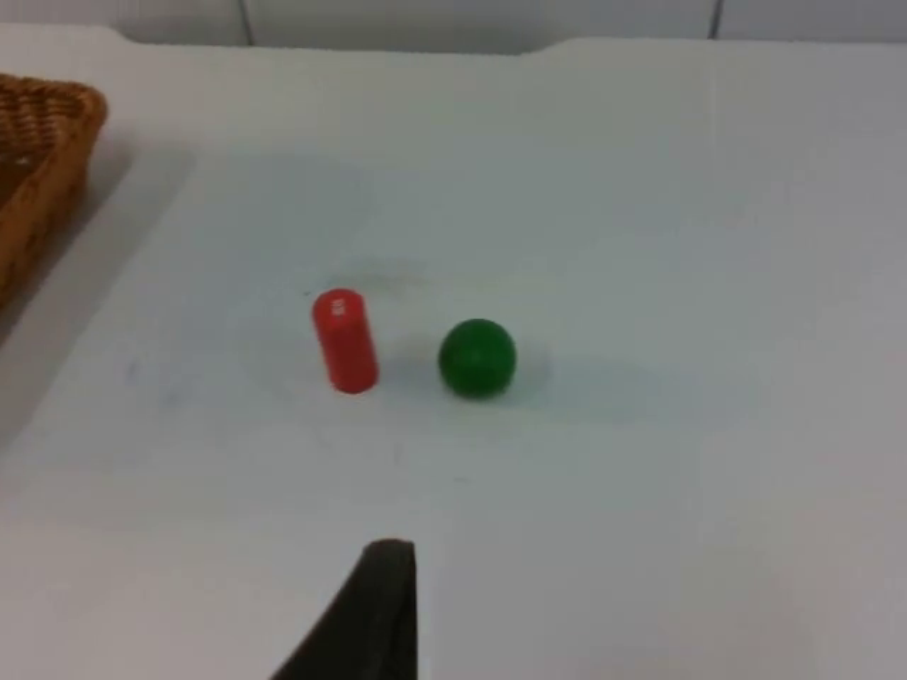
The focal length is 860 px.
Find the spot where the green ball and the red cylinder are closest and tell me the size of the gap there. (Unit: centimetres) approximately 3.6 cm
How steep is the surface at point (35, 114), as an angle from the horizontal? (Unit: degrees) approximately 74 degrees
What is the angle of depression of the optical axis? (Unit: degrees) approximately 48 degrees
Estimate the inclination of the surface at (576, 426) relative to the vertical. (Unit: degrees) approximately 90 degrees
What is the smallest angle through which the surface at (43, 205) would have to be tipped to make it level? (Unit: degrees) approximately 67 degrees
